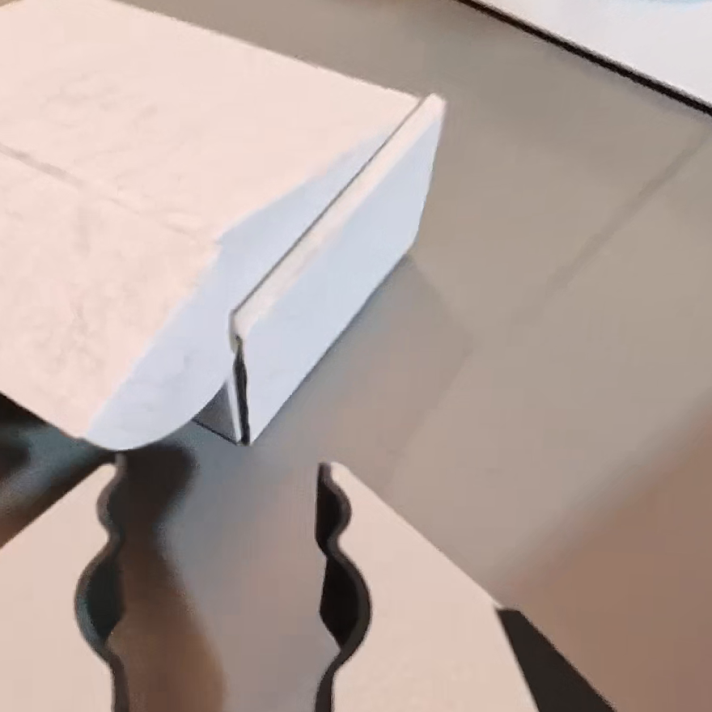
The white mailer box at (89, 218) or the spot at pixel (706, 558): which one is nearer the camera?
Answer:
The white mailer box at (89, 218)
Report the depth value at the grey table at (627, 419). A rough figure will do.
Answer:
0.22 m
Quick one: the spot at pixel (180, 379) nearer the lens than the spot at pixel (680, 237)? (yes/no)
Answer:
Yes
